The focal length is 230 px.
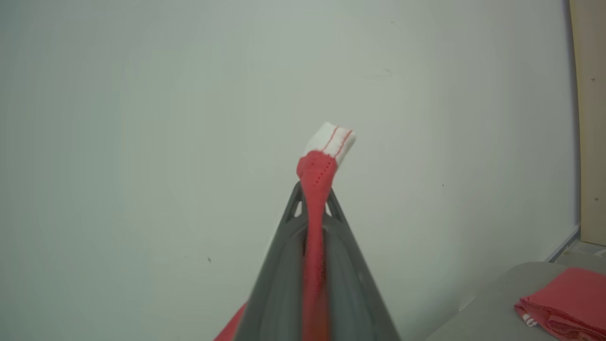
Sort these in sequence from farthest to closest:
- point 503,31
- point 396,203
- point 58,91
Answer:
point 503,31
point 396,203
point 58,91

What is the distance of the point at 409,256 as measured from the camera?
0.54 metres

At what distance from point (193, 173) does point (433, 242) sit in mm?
569

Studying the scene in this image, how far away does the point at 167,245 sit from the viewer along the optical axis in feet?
1.18

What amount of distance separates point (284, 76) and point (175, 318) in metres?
0.45

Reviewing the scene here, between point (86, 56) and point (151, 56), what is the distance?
83 millimetres

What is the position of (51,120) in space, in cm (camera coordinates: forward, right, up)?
(29.6, -34.3, 8.2)

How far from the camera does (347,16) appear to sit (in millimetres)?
452

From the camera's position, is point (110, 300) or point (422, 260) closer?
point (110, 300)

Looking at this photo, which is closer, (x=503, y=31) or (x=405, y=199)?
(x=405, y=199)

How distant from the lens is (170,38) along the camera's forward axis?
342 mm

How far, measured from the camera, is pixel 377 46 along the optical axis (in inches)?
18.78

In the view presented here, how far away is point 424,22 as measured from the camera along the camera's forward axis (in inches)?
20.23

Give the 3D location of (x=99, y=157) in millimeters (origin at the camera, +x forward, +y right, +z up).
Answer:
(325, -297, 33)

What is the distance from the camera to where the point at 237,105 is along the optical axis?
39.0cm

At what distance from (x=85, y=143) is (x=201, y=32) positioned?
0.24 metres

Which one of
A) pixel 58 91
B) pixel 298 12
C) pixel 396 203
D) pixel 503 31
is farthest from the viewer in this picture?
pixel 503 31

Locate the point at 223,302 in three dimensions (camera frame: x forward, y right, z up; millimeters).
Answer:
(394, -137, -214)

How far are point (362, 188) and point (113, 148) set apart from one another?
444mm

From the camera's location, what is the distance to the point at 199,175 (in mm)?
377

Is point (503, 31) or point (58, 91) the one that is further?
point (503, 31)

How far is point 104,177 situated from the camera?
328mm

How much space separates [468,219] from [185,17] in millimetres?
777
